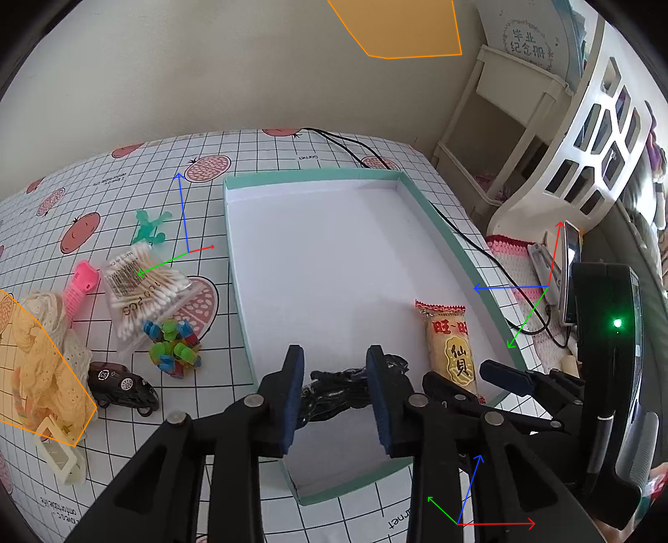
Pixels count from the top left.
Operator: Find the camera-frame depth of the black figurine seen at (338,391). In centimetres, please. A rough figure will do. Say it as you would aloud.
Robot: Fourteen centimetres.
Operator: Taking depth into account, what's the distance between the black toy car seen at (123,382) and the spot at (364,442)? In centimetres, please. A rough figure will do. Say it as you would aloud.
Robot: Seventeen centimetres.
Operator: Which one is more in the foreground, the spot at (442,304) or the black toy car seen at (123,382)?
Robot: The black toy car seen at (123,382).
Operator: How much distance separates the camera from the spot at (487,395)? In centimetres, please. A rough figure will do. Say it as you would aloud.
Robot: Nineteen centimetres.
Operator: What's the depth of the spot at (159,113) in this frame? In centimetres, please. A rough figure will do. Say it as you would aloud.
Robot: Thirty-two centimetres.
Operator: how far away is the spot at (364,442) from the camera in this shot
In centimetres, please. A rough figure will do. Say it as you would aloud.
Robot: Sixteen centimetres.
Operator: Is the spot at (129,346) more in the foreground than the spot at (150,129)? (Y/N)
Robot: Y.
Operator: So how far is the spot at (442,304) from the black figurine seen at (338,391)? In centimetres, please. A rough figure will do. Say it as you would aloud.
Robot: Sixteen centimetres.
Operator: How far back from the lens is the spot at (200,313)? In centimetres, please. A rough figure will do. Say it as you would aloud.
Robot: Nineteen centimetres.
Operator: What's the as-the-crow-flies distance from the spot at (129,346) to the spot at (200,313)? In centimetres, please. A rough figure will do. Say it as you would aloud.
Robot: Seven centimetres.
